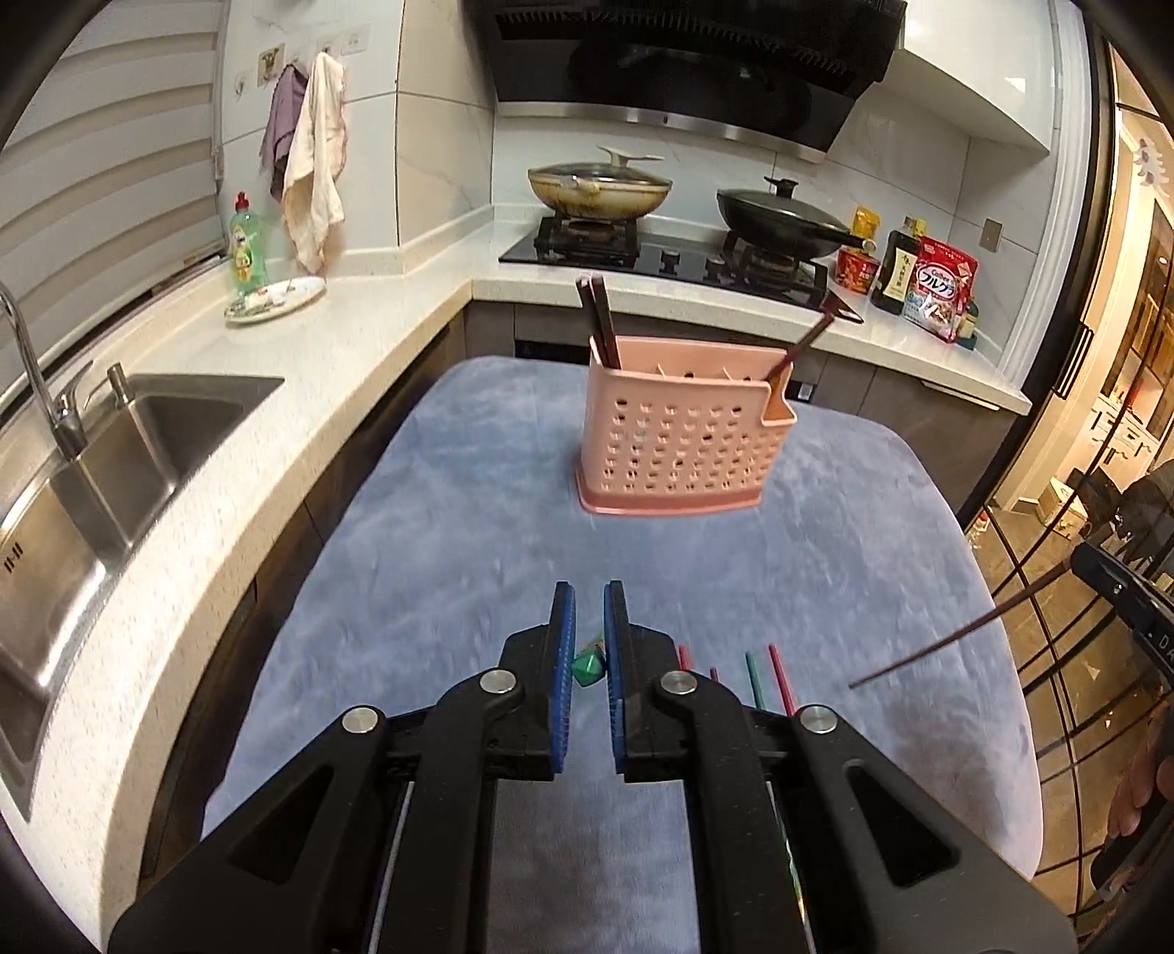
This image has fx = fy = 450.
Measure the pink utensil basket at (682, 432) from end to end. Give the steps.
Physical size ≈ 16.1 cm
Endpoints: (681, 514), (693, 341)
Size in pixels = √((693 - 681)² + (514 - 341)²) = 173 px
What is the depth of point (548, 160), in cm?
104.8
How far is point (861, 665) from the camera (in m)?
0.31
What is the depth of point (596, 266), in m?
0.81
